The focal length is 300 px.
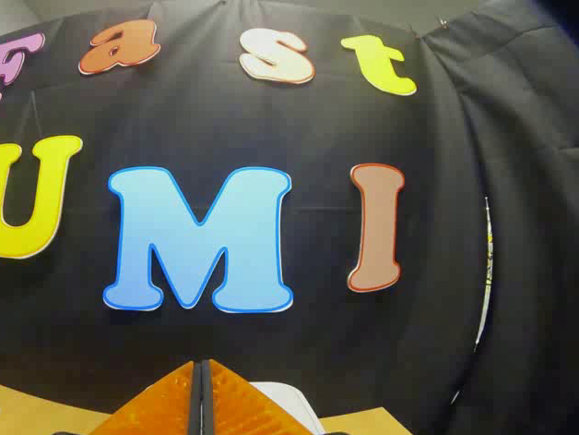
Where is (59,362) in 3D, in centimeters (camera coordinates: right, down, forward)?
(-47.2, 35.0, 43.6)

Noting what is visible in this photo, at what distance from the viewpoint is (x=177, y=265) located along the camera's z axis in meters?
0.48

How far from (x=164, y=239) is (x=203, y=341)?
22.7 cm

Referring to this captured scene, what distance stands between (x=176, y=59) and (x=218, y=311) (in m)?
0.62

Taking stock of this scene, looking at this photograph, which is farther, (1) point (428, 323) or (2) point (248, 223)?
(1) point (428, 323)

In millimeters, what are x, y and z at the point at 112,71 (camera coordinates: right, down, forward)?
(-357, -400, 535)

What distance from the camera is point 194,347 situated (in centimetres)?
49.7

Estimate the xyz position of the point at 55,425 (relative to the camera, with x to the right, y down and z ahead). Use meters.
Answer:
(-0.494, 0.545, 0.374)

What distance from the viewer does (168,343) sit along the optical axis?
0.49 metres

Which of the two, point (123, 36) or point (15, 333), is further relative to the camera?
point (123, 36)

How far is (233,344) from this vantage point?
20.30 inches

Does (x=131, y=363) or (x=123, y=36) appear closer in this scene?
(x=131, y=363)

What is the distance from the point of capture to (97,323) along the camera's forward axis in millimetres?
461

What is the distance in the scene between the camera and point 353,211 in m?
0.60

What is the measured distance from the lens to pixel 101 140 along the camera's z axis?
501mm

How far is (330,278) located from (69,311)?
1.730 feet

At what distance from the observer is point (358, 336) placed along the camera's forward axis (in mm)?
616

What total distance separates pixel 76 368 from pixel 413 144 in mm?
962

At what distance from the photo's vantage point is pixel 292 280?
1.835 feet

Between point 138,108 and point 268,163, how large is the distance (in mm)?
293

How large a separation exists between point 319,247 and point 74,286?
1.588 ft
